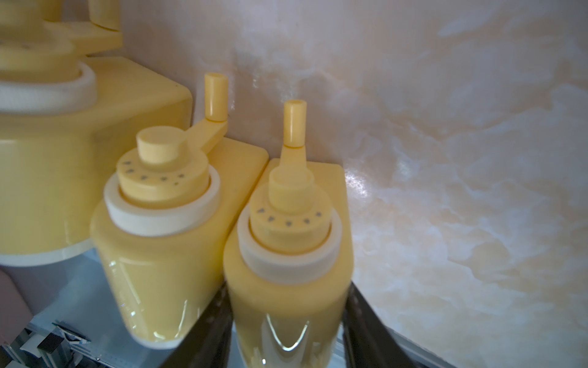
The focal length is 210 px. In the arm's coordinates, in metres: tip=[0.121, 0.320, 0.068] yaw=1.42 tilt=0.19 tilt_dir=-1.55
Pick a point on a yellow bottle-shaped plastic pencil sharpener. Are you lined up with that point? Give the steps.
Yellow bottle-shaped plastic pencil sharpener: at (178, 189)
Where the gripper would land: (305, 211)
Gap right in the image ≈ -0.034 m
Gap up in the image ≈ 0.057 m
Image right, in the arm's axes = (cos(yaw), sin(yaw)) = (cos(1.42), sin(1.42)) = (0.150, 0.989)
Image up, in the arm's axes = (-sin(yaw), cos(yaw)) = (-0.989, 0.150)
Move = gap right * image right + gap up * image up = -0.034 * (0.150, 0.989) + 0.057 * (-0.989, 0.150) = (-0.061, -0.025) m
New position = tip + move = (0.121, 0.320) + (-0.061, -0.025) = (0.060, 0.295) m
Distance to move = sqrt((-0.061)^2 + (-0.025)^2) = 0.066 m
Lined up (within 0.02 m)? 0.066 >= 0.02, so no
